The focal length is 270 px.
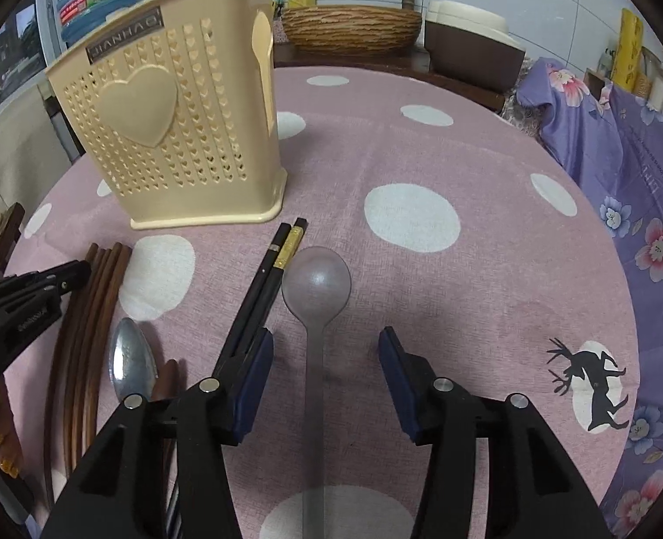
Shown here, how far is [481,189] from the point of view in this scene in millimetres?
198

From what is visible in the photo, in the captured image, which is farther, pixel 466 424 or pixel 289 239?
pixel 289 239

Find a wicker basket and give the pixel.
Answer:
[351,27]

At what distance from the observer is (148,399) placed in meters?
0.100

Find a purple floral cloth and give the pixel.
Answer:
(622, 167)

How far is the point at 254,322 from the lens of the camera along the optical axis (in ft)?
0.427

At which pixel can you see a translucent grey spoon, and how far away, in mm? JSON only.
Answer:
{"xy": [316, 285], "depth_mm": 131}

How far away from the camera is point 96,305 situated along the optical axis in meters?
0.131

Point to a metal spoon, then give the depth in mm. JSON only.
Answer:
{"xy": [130, 364], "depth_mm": 104}

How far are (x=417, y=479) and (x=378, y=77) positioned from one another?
1.722 ft

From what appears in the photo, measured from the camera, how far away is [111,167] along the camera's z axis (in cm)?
12.6

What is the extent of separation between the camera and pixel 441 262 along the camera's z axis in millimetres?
155

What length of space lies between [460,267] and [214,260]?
6.02 inches

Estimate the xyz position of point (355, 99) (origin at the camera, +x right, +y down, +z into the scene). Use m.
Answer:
(0.033, -0.223, 0.304)

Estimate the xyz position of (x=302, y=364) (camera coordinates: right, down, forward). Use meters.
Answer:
(-0.014, 0.045, 0.122)

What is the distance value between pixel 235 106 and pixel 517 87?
62.0 cm

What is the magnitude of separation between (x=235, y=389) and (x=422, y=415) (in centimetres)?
5.8

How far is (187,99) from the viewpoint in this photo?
0.099 meters

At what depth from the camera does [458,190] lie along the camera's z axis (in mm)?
196

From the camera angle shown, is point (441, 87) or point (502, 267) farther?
point (441, 87)

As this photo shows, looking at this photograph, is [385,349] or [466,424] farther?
[385,349]
